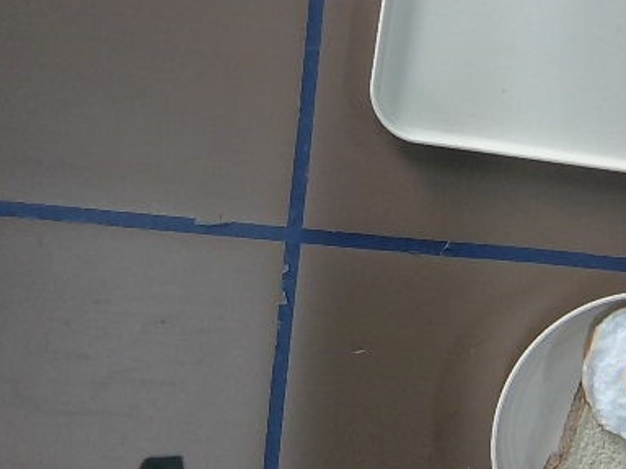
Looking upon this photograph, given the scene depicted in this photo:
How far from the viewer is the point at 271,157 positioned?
48.8 cm

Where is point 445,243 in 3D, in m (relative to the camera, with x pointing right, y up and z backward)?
(0.088, -0.006, -0.496)

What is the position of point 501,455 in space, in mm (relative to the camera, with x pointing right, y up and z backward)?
(123, -144, -495)

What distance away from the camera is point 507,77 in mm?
482

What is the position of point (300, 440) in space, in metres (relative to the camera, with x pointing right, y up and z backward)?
(-0.008, -0.137, -0.509)

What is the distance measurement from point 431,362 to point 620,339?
0.122 m

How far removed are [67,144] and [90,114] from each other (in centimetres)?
2.4

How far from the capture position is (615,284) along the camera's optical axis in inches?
19.69

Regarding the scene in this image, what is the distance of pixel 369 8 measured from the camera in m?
0.478

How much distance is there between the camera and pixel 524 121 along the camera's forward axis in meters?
0.486

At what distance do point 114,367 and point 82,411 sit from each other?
36 millimetres

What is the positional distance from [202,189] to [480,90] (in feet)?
0.625

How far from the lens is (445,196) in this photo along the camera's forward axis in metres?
0.492

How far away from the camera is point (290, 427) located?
50.8 centimetres

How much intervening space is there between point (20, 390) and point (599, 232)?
393 mm

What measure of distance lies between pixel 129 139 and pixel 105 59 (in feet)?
0.171

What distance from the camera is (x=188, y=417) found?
1.663ft

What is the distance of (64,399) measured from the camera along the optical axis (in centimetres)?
50.5
